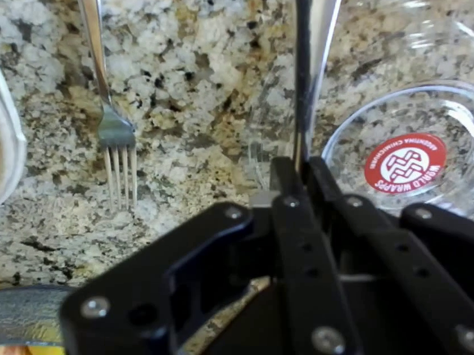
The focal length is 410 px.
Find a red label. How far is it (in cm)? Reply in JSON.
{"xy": [405, 163], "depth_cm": 27.1}
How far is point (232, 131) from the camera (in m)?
0.294
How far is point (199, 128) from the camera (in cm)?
29.1
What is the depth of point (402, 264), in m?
0.091
